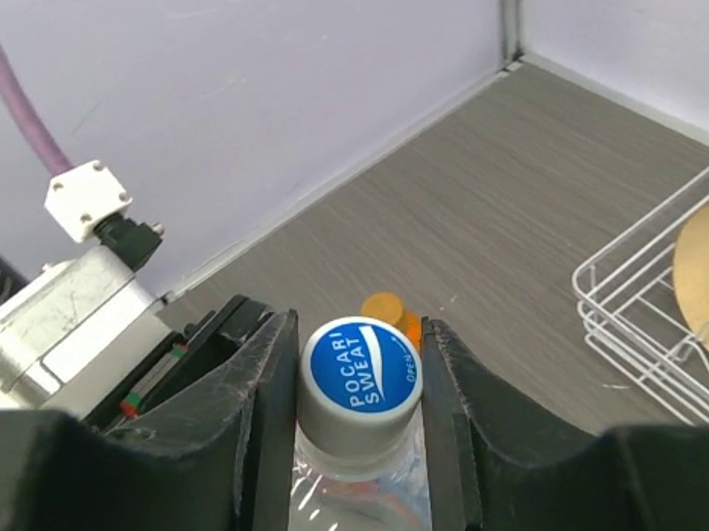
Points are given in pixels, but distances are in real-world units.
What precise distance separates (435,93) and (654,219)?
0.394 meters

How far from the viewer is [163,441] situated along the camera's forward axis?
0.073 m

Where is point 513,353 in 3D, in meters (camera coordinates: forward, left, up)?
(0.590, -0.159, -0.088)

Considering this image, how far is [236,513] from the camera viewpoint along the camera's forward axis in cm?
8.0

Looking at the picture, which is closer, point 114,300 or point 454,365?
point 454,365

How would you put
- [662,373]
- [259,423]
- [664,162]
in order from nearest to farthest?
[259,423] < [662,373] < [664,162]

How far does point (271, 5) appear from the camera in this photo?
2.215 ft

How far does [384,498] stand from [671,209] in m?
0.611

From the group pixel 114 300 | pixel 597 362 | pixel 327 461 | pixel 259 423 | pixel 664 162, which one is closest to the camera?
pixel 259 423

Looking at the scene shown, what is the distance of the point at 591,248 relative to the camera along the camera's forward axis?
2.115 ft

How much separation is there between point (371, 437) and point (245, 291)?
609 millimetres

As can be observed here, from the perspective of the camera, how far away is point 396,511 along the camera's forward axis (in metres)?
0.171

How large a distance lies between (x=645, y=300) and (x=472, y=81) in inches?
18.71

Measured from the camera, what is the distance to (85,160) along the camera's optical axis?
2.160 ft

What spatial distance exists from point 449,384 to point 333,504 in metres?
0.082

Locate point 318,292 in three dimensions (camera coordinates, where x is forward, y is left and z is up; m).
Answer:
(0.695, 0.041, -0.032)

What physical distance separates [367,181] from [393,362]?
67.4 cm

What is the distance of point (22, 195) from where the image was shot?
2.104ft

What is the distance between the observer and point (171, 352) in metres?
0.214

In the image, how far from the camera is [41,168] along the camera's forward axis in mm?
637

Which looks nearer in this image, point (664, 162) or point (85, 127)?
point (85, 127)

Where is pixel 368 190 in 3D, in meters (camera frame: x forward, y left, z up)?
(0.782, -0.019, 0.098)

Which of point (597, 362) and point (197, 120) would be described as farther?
point (197, 120)
